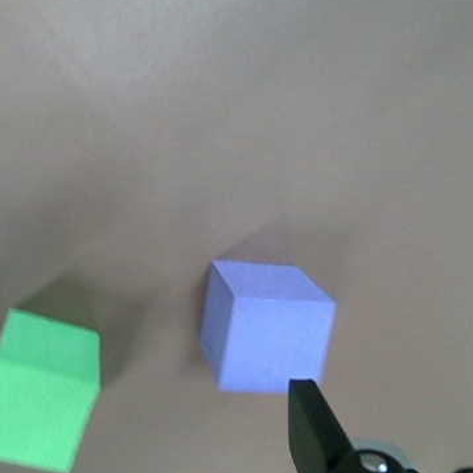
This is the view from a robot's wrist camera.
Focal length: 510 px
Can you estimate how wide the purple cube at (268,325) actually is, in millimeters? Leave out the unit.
80
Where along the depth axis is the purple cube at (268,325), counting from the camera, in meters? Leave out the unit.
0.288
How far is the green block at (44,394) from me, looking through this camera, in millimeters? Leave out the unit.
277
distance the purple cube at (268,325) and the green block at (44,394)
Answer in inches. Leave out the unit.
5.1
